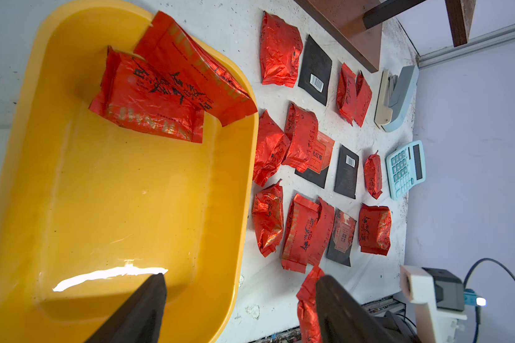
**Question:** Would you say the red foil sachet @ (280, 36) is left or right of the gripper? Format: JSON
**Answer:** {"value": "right"}

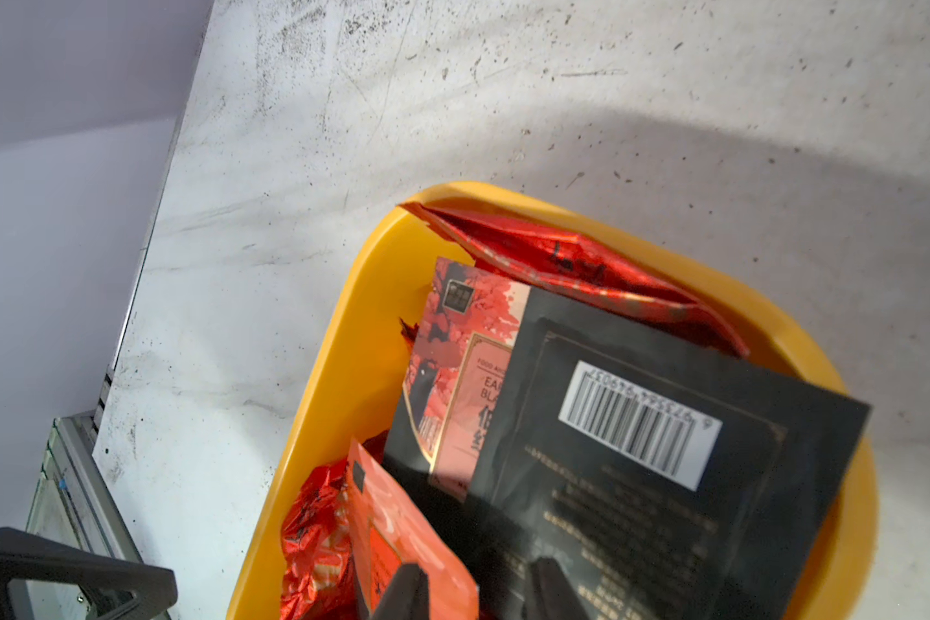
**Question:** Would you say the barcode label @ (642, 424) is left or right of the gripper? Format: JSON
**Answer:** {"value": "right"}

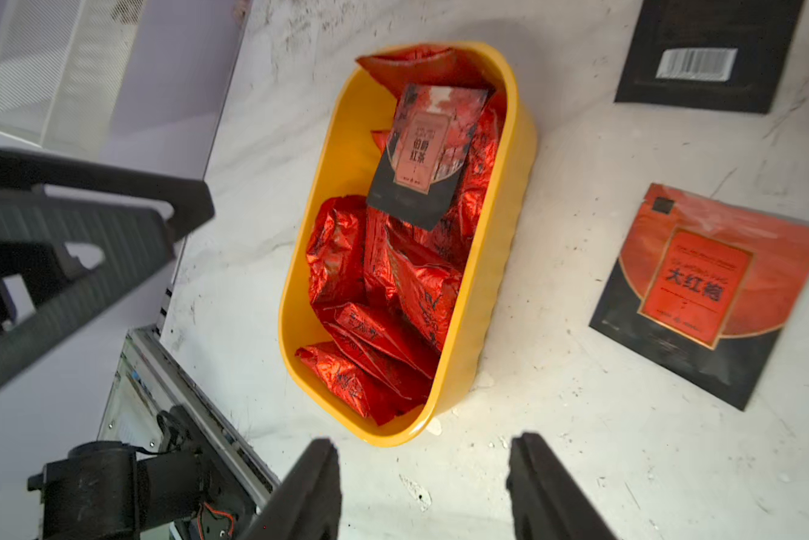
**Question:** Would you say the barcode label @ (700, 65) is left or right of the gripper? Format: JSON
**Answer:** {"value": "right"}

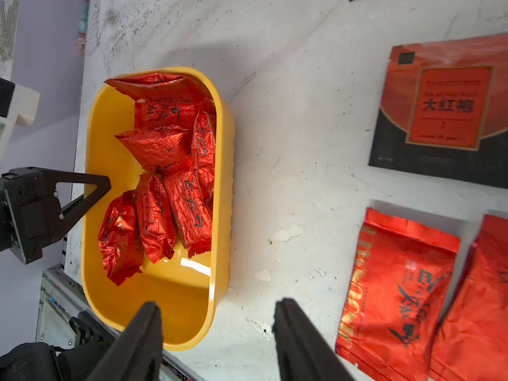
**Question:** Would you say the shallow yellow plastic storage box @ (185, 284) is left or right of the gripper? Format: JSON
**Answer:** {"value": "left"}

